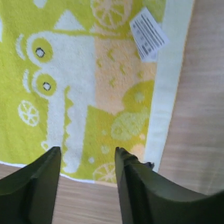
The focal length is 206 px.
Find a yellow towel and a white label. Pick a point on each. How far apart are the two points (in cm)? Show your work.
Yellow towel: pixel (80, 79), depth ≈ 20.7 cm
White label: pixel (148, 32), depth ≈ 16.6 cm
Offset across the image ≈ 6.4 cm
Depth offset = 20.7 − 16.6 = 4.1 cm
Distance = √(offset across the image² + depth offset²) = √(6.4² + 4.1²) = 7.6 cm
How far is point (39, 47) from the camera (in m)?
0.202
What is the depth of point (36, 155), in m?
0.291
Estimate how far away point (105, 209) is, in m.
0.308
